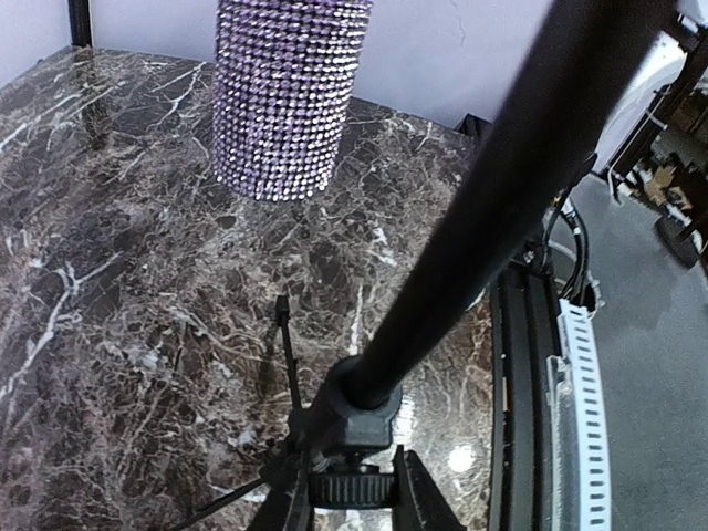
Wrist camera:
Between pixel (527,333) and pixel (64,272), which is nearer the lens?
pixel (64,272)
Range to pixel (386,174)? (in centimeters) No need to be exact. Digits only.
40
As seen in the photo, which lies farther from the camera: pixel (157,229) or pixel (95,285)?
pixel (157,229)
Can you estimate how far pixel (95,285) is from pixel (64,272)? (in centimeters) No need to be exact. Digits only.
3
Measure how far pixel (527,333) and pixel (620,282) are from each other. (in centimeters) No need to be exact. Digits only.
20
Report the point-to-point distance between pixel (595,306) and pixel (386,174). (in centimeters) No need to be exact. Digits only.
27
